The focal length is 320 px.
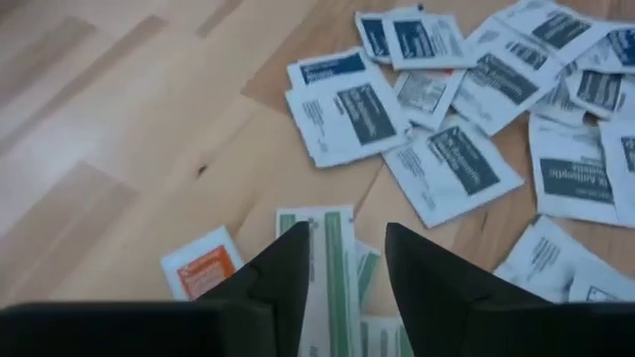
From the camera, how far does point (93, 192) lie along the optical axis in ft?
0.505

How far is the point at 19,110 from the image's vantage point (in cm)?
17.6

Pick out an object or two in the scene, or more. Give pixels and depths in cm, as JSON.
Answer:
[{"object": "green-striped packet", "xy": [327, 263], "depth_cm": 14.0}, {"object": "orange-marked packet", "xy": [203, 263], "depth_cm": 13.9}]

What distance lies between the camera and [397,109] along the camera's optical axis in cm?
17.7

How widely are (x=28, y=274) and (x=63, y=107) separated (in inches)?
3.59

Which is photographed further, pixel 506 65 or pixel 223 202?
pixel 506 65

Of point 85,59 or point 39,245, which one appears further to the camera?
point 85,59

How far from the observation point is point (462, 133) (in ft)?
0.563

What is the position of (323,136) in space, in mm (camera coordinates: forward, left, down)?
(169, -3, -22)

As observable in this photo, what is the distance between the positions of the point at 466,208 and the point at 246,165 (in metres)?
0.109

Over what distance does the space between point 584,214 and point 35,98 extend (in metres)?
0.293

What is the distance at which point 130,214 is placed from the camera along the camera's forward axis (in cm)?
14.9

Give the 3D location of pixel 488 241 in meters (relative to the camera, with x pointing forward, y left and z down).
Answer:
(0.146, -0.077, 0.028)

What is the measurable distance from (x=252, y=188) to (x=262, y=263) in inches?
3.34

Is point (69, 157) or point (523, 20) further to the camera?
point (523, 20)

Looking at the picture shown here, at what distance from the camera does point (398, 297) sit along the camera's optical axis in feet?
0.309

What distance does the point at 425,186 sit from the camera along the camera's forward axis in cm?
15.7

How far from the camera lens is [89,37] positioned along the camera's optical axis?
202mm
